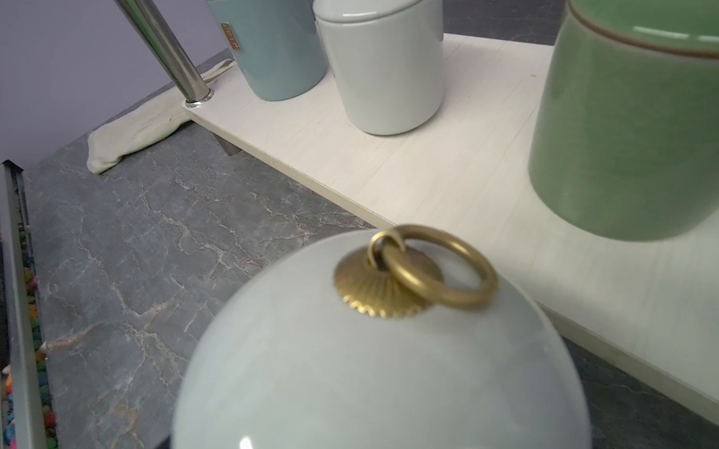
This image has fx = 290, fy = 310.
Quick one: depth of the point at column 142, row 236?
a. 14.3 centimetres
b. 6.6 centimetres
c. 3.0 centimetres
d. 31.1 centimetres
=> d
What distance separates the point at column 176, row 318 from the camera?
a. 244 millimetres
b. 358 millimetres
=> a
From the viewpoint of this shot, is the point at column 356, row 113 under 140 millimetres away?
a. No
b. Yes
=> a
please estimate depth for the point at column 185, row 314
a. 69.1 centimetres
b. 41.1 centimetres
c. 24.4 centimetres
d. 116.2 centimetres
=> c
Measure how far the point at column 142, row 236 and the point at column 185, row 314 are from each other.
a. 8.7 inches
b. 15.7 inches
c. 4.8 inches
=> c
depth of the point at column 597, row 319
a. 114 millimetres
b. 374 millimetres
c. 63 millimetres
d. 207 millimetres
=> a
